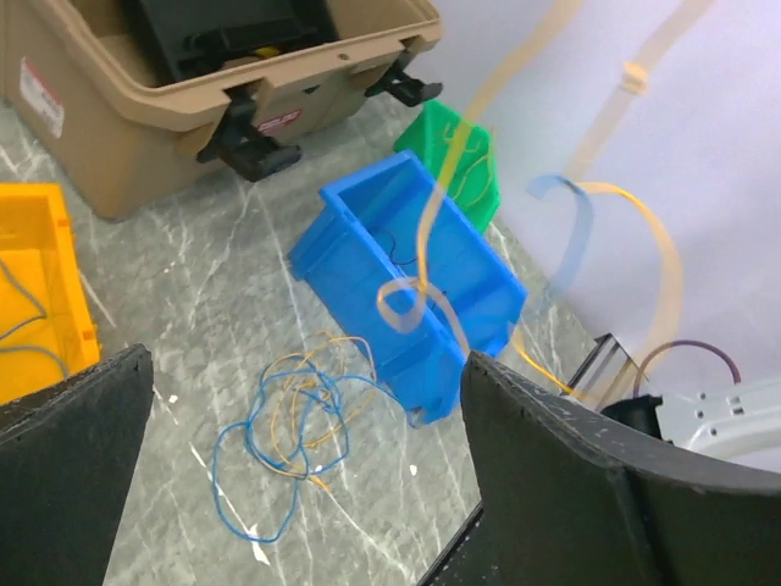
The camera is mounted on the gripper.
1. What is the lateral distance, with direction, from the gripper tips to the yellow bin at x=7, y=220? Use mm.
233 left
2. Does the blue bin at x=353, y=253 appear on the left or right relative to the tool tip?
right
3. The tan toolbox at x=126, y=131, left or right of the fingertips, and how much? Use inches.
5.5 left
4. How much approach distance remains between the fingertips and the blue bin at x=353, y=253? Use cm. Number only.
26.2
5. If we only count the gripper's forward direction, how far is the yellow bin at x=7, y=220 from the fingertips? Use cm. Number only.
20.5
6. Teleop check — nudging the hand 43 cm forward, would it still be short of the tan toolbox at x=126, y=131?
No
